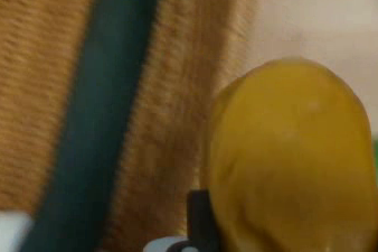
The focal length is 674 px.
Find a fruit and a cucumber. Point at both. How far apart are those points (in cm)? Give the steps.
Fruit: pixel (293, 189), depth ≈ 16.0 cm
Cucumber: pixel (97, 114), depth ≈ 32.2 cm
Offset in the image plane ≈ 7.0 cm
Depth offset = 32.2 - 16.0 = 16.2 cm
Straight-line distance = √(offset in the image plane² + depth offset²) = √(7.0² + 16.2²) = 17.6 cm
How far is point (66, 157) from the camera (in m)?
0.317
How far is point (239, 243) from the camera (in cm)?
16.2
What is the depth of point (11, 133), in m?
0.391
